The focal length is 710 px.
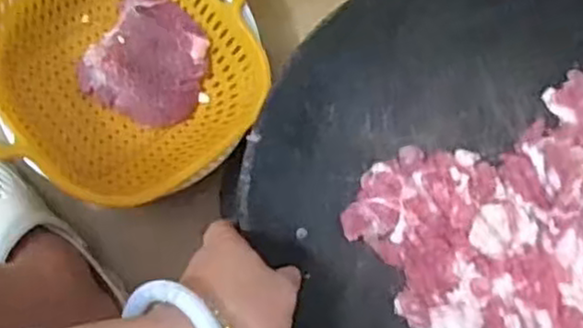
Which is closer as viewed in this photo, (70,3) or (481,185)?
(481,185)

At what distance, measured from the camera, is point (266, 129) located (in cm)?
41.4

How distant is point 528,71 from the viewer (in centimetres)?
43.8

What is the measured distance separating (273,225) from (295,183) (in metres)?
0.027

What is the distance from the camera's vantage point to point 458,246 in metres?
0.410

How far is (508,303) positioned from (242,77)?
30.8cm

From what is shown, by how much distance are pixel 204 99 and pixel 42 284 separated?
24.7cm

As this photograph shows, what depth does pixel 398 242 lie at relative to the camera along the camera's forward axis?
0.411 metres

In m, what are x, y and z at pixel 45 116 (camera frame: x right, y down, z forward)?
(-0.210, -0.040, 0.588)

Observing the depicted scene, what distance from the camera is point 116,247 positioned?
651 mm

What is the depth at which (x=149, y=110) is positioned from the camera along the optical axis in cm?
62.2

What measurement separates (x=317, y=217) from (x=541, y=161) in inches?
4.94

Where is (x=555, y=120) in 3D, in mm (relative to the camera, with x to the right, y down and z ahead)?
(150, -26, 434)

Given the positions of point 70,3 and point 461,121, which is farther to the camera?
point 70,3

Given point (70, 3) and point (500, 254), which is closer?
point (500, 254)

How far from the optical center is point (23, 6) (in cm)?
57.9

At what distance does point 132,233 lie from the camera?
64.8 cm

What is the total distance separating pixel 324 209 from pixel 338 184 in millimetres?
16

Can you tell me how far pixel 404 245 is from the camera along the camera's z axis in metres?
0.410

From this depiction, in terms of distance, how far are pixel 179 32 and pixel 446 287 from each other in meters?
0.340

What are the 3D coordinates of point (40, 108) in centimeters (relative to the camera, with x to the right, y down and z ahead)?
(-21.5, -4.7, 58.8)
